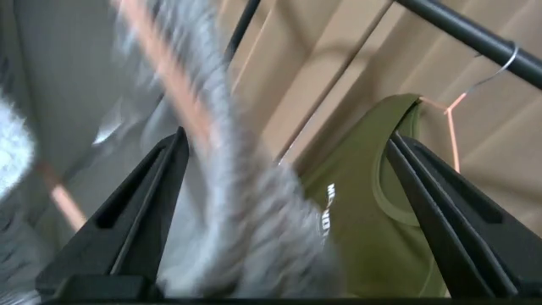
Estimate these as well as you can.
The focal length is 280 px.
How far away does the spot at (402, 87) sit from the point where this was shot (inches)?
20.5 in

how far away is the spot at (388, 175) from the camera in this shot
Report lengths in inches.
15.2 in

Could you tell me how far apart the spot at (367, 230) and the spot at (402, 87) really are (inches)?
11.9 in

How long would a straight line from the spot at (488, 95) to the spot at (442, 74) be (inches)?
3.0 in

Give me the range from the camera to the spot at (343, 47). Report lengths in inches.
21.2 in

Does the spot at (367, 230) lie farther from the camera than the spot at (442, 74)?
Nope

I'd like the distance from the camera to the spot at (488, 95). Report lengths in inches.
17.6 in

